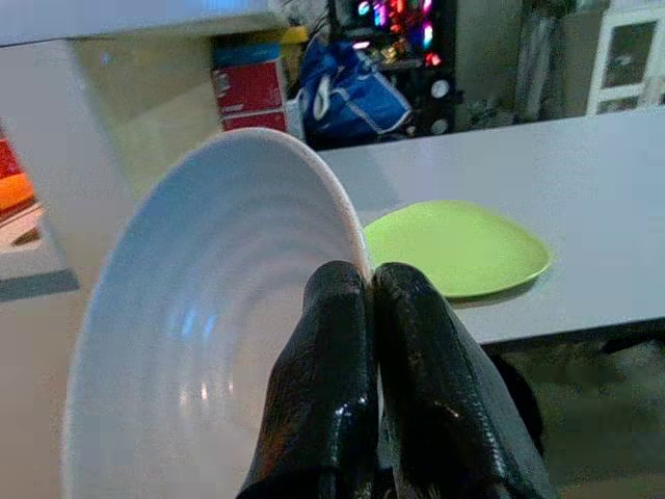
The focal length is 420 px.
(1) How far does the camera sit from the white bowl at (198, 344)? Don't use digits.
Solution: eighteen centimetres
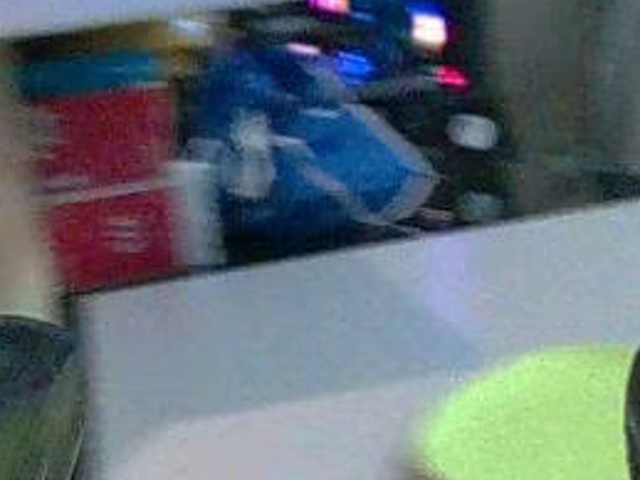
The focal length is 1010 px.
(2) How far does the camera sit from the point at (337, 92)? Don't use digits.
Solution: one hundred twenty centimetres
